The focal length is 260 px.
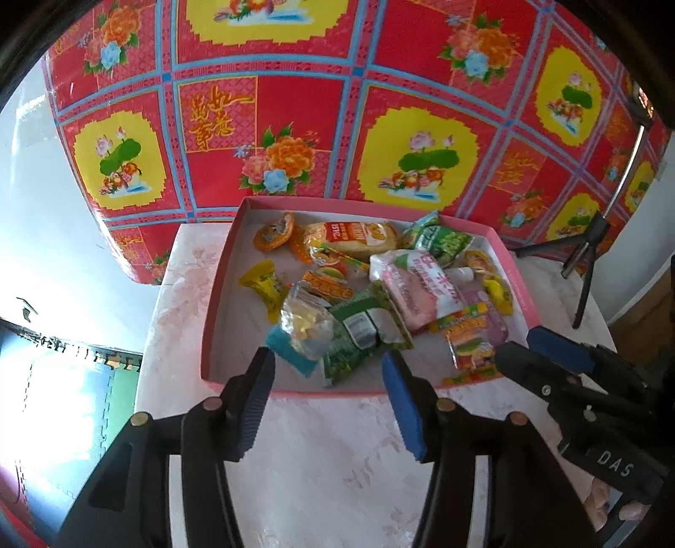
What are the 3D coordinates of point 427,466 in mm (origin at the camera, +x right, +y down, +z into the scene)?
(70, 124, 136)

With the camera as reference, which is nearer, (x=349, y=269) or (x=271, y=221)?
(x=349, y=269)

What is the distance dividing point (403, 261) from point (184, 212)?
0.712 ft

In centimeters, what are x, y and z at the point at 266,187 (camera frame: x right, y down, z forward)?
(-5.5, -9.1, 22.1)

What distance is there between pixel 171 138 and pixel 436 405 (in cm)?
25.2

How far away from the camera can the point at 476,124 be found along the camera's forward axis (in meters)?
0.166

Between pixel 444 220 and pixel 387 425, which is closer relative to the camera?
pixel 387 425

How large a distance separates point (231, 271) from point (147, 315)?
33.5 cm

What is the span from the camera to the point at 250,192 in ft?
0.732

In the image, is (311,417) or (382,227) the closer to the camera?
(311,417)

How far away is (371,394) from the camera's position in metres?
0.144

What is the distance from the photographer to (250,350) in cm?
17.1

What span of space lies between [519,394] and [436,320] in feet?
0.398

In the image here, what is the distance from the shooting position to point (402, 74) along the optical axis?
13.8 cm

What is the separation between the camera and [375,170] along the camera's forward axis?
0.697 ft

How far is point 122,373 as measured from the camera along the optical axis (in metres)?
0.616

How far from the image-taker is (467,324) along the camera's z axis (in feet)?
0.561

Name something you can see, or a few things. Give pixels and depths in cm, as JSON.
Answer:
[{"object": "table", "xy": [329, 443], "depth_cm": 14.2}, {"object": "green packet", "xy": [363, 333], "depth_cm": 15.4}, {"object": "red floral cloth", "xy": [295, 106], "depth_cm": 16.0}, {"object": "pink box", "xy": [210, 337], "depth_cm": 14.8}]
